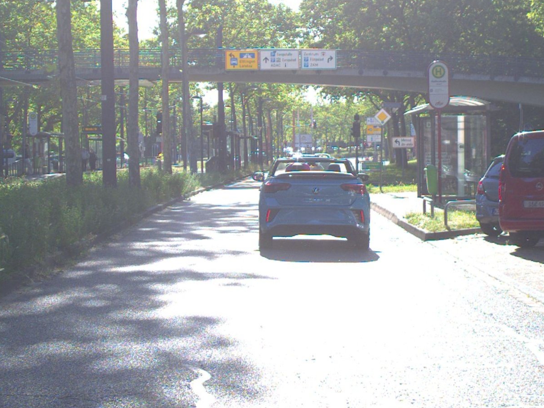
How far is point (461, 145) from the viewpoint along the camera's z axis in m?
43.9

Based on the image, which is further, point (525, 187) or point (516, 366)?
point (525, 187)

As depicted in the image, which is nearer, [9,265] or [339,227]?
[9,265]

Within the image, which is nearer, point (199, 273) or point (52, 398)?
point (52, 398)

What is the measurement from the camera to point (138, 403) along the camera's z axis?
9.54 m

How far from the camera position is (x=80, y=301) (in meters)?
15.9

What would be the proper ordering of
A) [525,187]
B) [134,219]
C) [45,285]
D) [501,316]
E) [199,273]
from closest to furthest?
[501,316], [45,285], [199,273], [525,187], [134,219]

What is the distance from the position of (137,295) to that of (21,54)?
205ft

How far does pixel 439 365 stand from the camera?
448 inches

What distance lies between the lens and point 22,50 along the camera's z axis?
77544 millimetres

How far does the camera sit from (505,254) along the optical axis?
2324 centimetres

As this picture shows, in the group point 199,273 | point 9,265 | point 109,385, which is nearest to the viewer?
point 109,385

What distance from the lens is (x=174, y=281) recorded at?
1848 cm

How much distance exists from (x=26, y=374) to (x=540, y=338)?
181 inches

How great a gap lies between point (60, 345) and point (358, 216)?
11.7m

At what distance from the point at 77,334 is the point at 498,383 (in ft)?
13.1

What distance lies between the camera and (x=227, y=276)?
63.1 ft

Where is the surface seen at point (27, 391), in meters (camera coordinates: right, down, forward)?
(-1.55, 1.18, 9.88)

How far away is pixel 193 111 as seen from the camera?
6784 centimetres

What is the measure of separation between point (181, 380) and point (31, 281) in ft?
22.6

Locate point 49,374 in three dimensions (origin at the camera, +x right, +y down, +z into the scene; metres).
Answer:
(-1.55, 1.18, 10.82)

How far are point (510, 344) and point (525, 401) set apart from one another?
2.88 m

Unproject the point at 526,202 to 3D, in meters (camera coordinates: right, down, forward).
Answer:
(3.84, -0.02, 23.47)
